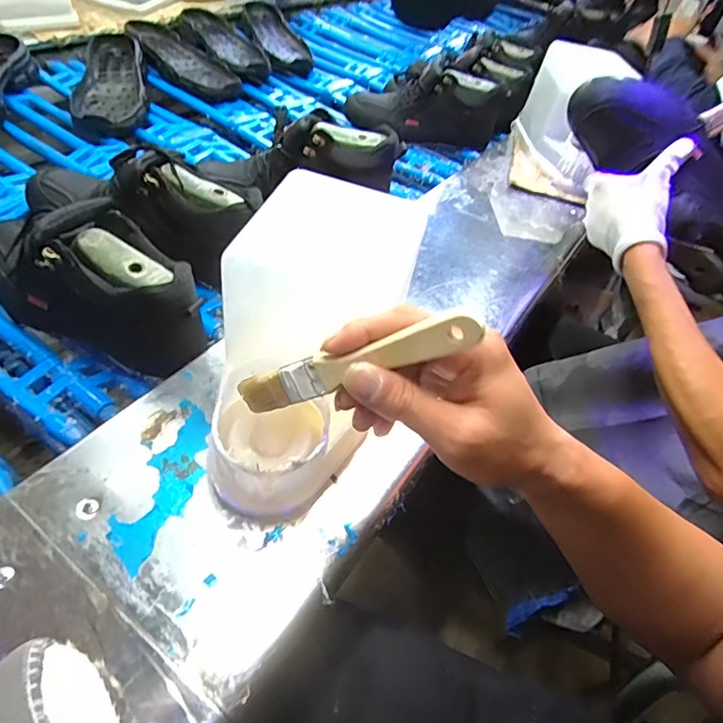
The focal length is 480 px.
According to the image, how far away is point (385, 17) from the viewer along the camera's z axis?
1498 mm

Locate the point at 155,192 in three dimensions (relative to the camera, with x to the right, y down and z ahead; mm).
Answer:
(-222, -182, 514)

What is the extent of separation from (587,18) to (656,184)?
3.932 ft

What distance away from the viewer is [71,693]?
24.5 centimetres

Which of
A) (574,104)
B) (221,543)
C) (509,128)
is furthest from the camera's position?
(509,128)

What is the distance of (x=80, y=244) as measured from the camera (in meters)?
0.428

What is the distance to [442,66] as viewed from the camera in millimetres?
856

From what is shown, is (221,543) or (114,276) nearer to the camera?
(221,543)

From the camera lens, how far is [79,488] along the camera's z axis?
1.205 feet

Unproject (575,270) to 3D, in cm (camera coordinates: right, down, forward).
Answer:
(56.5, -23.9, 126.3)

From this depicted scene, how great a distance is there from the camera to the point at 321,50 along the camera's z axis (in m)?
1.221

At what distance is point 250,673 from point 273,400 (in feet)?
0.586

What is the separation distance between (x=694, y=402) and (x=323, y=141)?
0.519 m

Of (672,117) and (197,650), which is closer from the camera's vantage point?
(197,650)

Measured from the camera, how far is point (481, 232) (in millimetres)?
704

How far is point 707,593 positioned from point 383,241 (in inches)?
13.86

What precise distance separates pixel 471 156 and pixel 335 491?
2.606 ft

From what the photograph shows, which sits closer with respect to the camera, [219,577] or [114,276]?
[219,577]

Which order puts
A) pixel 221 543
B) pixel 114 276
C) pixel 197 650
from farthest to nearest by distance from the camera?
pixel 114 276 > pixel 221 543 > pixel 197 650

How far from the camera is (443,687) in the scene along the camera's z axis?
44.6 centimetres

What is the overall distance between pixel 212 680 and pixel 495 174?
2.716 feet

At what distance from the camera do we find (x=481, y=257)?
0.659 metres

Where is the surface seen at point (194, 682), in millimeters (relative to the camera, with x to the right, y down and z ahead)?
(-105, 203, 301)
